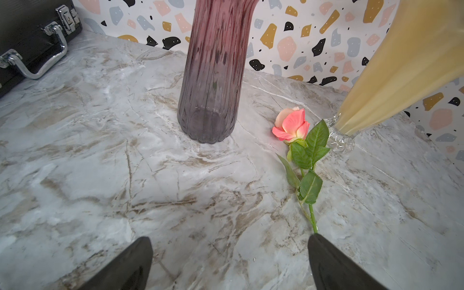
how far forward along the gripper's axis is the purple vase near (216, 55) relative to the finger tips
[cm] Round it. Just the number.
16
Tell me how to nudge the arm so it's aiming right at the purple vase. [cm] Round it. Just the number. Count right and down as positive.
-1, -10
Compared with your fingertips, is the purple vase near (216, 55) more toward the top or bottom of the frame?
top
